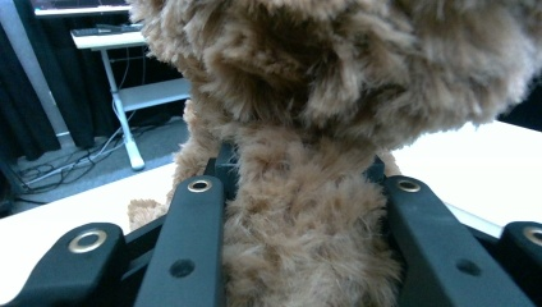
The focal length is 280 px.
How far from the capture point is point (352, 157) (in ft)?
0.252

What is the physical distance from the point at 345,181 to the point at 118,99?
191.5 cm

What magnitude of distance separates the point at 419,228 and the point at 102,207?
0.458 m

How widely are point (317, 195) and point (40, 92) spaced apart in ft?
6.906

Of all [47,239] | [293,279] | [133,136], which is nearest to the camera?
[293,279]

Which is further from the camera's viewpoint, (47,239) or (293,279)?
(47,239)

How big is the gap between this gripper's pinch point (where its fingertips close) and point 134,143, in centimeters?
190.5

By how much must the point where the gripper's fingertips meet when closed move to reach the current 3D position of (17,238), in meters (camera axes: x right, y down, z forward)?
(-0.341, 0.117, 0.258)

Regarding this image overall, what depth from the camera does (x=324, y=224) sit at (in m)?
0.071

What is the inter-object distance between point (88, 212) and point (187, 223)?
42.8 cm

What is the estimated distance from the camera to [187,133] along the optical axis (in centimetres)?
198.2

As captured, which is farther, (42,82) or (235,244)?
(42,82)

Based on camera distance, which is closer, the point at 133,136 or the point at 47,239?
the point at 47,239

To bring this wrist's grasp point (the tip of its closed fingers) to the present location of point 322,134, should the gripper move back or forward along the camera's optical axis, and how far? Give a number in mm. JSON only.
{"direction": "back", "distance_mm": 30}

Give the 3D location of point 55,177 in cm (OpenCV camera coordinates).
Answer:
(-121.8, 13.2, 155.3)

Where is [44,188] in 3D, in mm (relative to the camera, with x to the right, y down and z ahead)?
(-1211, 186, 1466)

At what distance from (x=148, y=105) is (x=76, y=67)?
1.452 ft

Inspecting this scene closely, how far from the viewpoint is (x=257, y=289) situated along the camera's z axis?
0.219 feet

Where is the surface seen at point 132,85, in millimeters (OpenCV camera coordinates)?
(-922, -456, 1831)

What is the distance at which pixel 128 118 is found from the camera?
1.872 m

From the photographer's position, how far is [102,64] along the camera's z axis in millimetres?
1661

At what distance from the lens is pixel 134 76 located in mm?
1822

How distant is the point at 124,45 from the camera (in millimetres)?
1369

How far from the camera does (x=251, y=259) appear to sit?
6.8 cm

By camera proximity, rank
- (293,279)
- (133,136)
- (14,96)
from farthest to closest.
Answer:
(133,136)
(14,96)
(293,279)

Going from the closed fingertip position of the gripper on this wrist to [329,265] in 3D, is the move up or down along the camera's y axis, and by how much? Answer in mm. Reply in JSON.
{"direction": "down", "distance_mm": 32}
